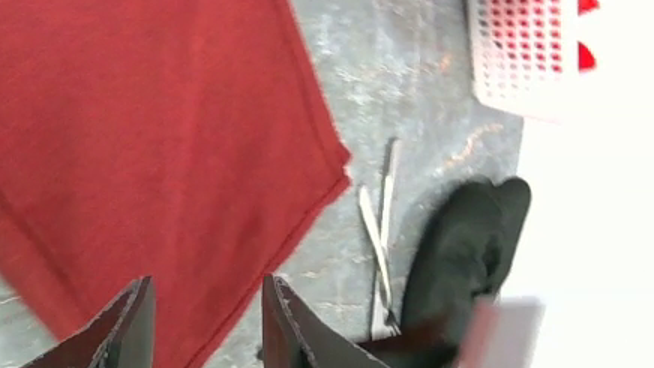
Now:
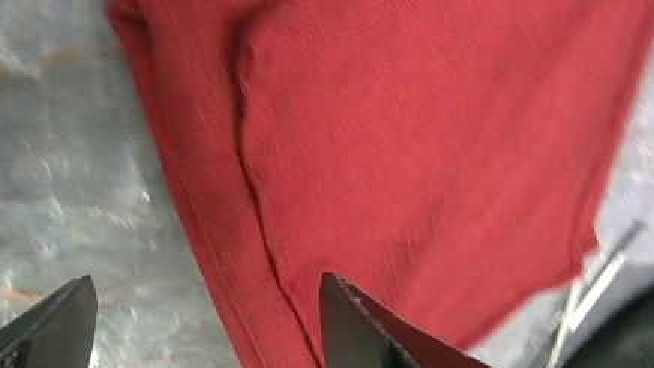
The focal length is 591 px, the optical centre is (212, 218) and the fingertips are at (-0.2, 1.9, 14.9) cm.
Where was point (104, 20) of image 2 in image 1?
out of view
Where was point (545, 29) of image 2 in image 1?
out of view
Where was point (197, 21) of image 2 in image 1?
out of view
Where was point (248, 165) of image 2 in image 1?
out of view
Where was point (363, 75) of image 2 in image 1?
[30, 54]
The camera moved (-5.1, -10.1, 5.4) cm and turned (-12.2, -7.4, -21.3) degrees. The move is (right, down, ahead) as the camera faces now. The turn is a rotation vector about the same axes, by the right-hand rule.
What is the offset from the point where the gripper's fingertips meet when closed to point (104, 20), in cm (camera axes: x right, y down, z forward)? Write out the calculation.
In image 1: out of view, so can't triangulate
Depth by eye ≈ 13.3 cm
Right of the camera = (x - centre x) * depth / focal length = (104 - 212) * 13.3 / 591 = -2.4 cm
Down from the camera = (y - centre y) * depth / focal length = (20 - 218) * 13.3 / 591 = -4.5 cm
From the fingertips = (right, down, depth) - fingertips = (-2.4, -4.5, 13.3) - (-0.2, 1.9, 14.9) = (-2.2, -6.4, -1.6) cm
Would closing now pinch that exact spot? no
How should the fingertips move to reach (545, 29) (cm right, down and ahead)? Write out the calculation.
In image 1: out of view, so can't triangulate
Depth by eye ≈ 21.6 cm
Right of the camera ≈ 12.3 cm
Down from the camera ≈ -7.0 cm
From the fingertips = (right, down, depth) - fingertips = (12.3, -7.0, 21.6) - (-0.2, 1.9, 14.9) = (12.5, -8.9, 6.7) cm
Would closing now pinch that exact spot? no
